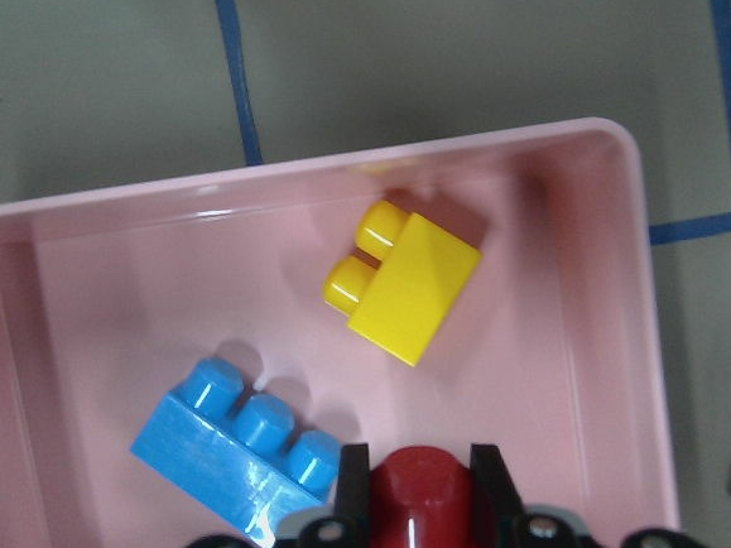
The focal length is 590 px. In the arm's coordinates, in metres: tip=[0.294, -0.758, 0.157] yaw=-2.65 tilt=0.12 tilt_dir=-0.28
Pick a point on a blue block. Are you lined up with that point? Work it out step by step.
Blue block: pixel (224, 451)
Where the gripper would land: (419, 480)
Error right in the picture ≈ -0.098 m
Error up in the picture ≈ -0.033 m (as if seen from straight overhead; perspective puts the point's pixel above the landing spot)
Picture right, in the arm's axes = (cos(yaw), sin(yaw)) = (cos(-2.65), sin(-2.65)) = (-0.882, -0.472)
Picture up, in the arm's axes = (-sin(yaw), cos(yaw)) = (0.472, -0.882)
Move = error right × picture right + error up × picture up = -0.098 × (-0.882, -0.472) + (-0.033) × (0.472, -0.882) = (0.071, 0.075) m
New position = tip + move = (0.294, -0.758) + (0.071, 0.075) = (0.365, -0.683) m
Distance to move = √(0.071² + 0.075²) = 0.103 m
Lined up (within 0.02 m)? 0.103 ≥ 0.02, so no
